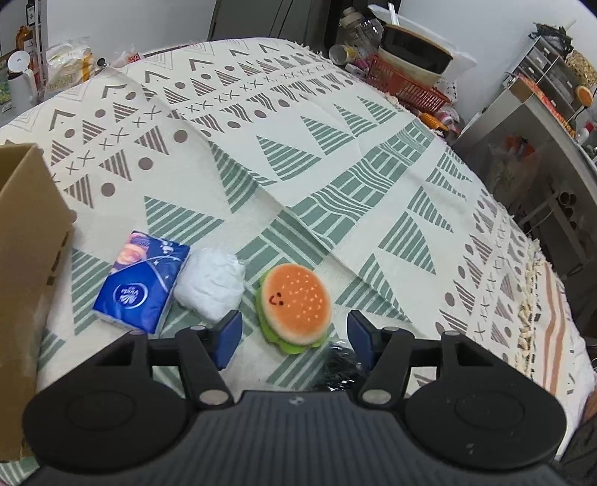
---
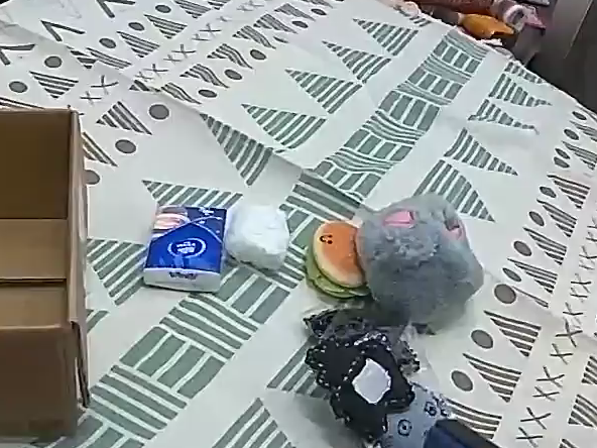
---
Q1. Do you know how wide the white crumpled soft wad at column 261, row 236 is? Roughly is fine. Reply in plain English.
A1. The width of the white crumpled soft wad at column 261, row 236 is 5 cm.

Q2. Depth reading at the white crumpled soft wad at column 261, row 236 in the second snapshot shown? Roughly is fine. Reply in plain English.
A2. The image puts the white crumpled soft wad at column 261, row 236 in the second snapshot shown at a depth of 52 cm.

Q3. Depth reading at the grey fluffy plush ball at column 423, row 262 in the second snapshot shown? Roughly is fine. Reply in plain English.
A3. Relative to the camera, the grey fluffy plush ball at column 423, row 262 in the second snapshot shown sits at a depth of 47 cm.

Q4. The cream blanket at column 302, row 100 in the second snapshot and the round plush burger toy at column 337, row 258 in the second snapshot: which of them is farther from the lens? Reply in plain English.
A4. Of the cream blanket at column 302, row 100 in the second snapshot and the round plush burger toy at column 337, row 258 in the second snapshot, the one with the larger depth is the cream blanket.

